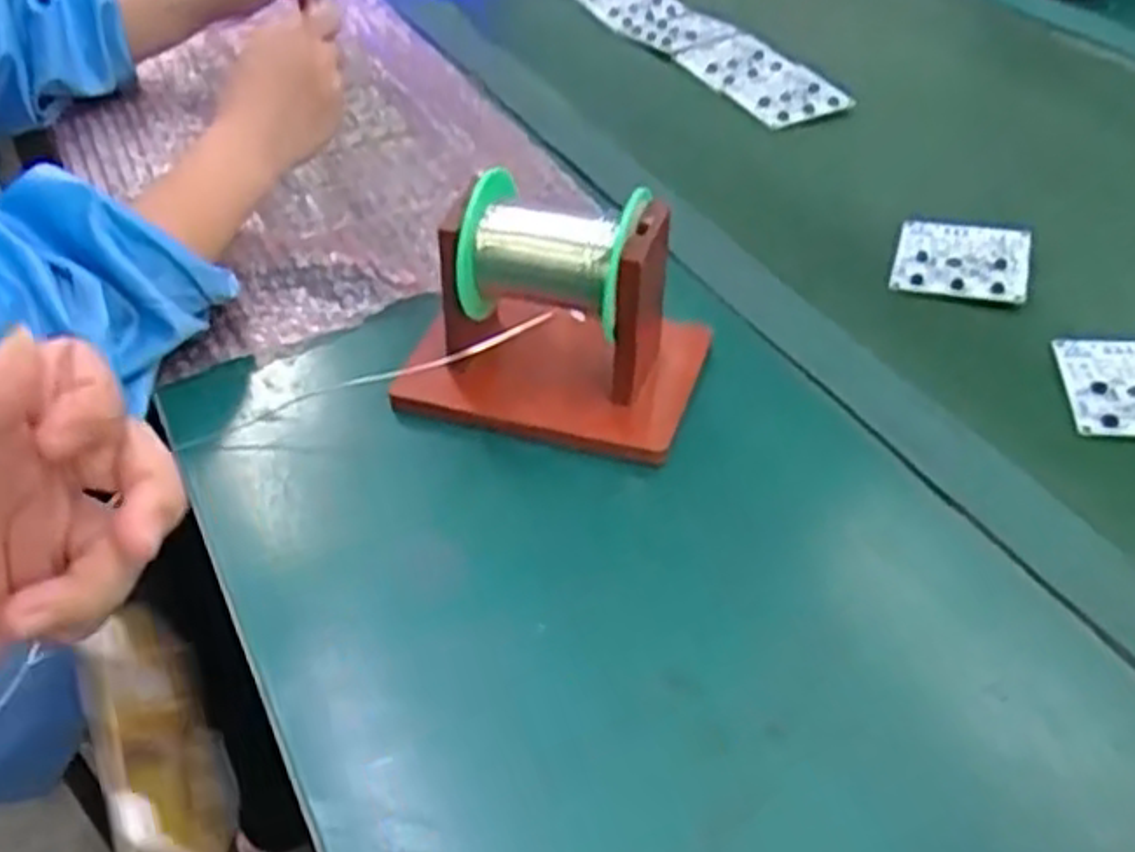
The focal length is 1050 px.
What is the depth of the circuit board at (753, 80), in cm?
77.5
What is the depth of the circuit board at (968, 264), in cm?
58.4
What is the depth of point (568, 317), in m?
0.44
